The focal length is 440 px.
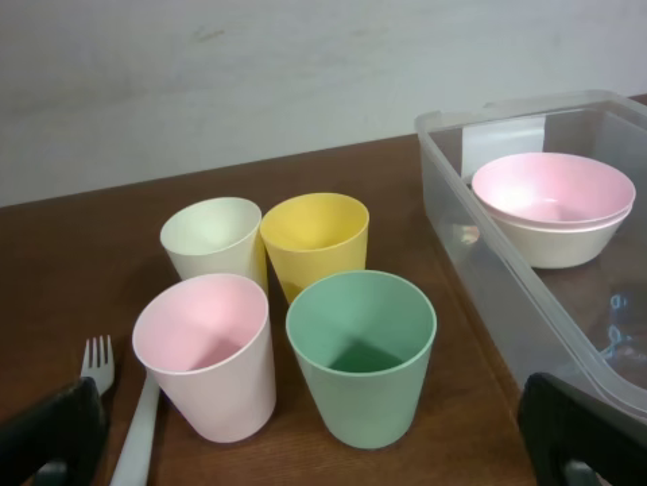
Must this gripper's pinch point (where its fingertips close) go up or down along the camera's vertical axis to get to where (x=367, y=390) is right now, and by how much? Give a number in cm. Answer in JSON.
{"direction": "down", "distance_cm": 3.5}

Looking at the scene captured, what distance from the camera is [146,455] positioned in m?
0.259

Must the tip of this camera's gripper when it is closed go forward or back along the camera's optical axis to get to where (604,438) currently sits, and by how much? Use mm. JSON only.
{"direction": "back", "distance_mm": 25}

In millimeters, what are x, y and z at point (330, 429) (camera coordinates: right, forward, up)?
(4, 259, -111)

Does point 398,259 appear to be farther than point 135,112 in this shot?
No

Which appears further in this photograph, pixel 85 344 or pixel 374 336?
pixel 85 344

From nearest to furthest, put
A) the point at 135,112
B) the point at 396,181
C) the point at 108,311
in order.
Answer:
1. the point at 108,311
2. the point at 396,181
3. the point at 135,112

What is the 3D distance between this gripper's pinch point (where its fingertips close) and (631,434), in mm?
57

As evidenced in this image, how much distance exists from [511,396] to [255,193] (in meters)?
0.364

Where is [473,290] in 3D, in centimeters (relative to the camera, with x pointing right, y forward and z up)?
(11.4, 33.4, -3.6)

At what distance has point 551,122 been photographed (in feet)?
1.368

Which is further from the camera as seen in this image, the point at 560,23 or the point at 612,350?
the point at 560,23

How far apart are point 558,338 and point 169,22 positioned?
51.6 cm

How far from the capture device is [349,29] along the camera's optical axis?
1.776ft

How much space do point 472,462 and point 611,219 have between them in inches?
7.55

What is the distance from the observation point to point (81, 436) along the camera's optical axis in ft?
0.280

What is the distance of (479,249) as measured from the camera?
0.295 m

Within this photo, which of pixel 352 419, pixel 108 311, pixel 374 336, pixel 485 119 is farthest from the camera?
pixel 485 119

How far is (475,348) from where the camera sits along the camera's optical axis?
30.5 centimetres

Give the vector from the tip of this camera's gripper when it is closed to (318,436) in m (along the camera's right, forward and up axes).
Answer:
(-0.001, 0.170, -0.084)

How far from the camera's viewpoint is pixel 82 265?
0.449 meters

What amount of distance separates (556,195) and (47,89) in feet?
1.894

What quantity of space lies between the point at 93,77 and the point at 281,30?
0.234m

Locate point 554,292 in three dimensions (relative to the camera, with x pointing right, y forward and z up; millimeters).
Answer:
(181, 343, -39)

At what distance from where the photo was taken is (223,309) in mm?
280

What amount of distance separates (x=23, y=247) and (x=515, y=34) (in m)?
0.665

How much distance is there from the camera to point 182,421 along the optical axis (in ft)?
0.932
